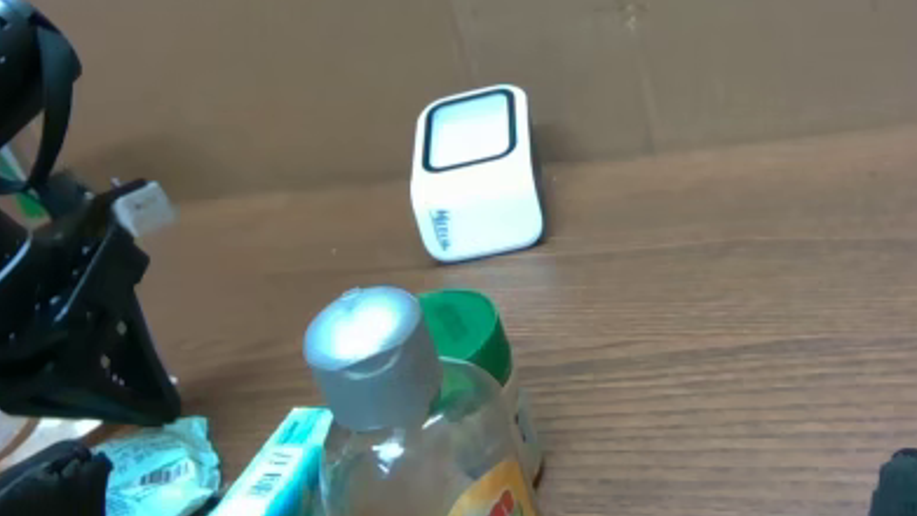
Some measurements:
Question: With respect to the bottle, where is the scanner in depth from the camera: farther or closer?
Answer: farther

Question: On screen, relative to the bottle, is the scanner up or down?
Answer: up

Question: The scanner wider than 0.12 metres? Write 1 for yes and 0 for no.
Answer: 0

